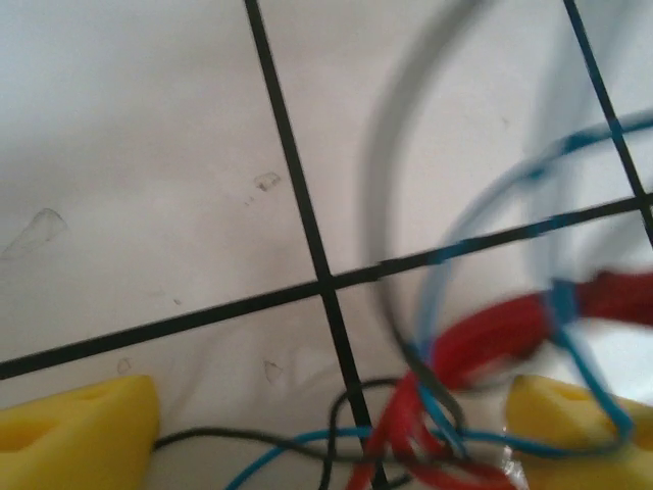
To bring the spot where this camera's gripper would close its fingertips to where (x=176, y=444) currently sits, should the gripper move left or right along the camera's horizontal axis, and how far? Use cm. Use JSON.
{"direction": "left", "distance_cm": 3.6}

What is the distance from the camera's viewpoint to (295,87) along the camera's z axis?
0.11 metres

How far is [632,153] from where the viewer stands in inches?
4.81

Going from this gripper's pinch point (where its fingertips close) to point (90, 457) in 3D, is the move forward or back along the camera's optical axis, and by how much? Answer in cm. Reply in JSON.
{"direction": "back", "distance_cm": 2.7}

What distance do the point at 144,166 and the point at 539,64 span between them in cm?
11.9

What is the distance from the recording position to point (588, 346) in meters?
0.11

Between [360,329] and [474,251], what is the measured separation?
0.04 metres

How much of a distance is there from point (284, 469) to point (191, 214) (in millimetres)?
66

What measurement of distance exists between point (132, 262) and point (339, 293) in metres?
0.05

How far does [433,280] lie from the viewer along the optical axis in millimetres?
107

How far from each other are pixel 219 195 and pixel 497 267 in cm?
7.7

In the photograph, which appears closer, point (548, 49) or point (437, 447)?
point (437, 447)

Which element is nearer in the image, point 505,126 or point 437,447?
point 437,447

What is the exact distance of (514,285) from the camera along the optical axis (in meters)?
0.11

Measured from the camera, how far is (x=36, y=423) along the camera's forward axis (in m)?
0.07

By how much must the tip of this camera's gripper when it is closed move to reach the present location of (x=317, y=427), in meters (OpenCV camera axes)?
(-0.003, 0.010, 0.004)

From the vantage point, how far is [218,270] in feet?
0.33

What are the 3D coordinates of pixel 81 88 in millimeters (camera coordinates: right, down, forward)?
(-62, -41, 102)

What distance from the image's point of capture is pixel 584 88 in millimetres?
123

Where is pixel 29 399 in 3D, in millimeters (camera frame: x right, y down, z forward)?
(-67, 34, 90)

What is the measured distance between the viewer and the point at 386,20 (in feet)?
0.39

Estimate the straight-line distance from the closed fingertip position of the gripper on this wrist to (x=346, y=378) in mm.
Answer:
8

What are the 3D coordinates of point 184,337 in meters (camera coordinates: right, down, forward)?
(-0.034, 0.022, 0.097)

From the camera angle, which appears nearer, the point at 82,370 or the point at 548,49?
the point at 82,370

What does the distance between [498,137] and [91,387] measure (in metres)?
0.12
